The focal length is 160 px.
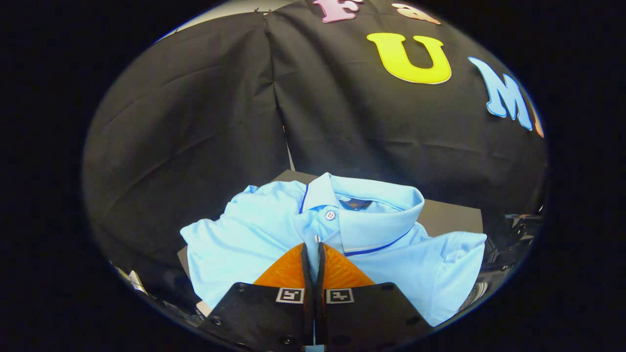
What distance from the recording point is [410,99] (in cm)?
43.7

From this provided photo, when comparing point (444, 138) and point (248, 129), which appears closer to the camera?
point (444, 138)

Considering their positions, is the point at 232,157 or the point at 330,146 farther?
the point at 330,146

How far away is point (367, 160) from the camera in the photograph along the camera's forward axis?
2.240ft

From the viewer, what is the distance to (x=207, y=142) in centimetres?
48.8

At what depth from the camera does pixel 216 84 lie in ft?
1.36

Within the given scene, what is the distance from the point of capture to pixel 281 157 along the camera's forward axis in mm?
709

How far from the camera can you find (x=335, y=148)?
709mm

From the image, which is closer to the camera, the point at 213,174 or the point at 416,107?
the point at 416,107

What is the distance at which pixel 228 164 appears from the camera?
573mm

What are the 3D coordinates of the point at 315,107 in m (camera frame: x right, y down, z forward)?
(-0.003, -0.360, 0.604)

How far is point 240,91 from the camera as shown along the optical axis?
1.605 ft

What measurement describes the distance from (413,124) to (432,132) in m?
0.08

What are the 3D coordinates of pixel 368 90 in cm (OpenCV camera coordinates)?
(20.0, -40.8, 49.4)

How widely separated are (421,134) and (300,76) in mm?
553

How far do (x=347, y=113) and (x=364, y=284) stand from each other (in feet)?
2.17

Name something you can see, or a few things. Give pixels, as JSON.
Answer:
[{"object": "light blue polo shirt", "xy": [244, 230]}]

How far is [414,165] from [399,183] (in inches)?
5.00
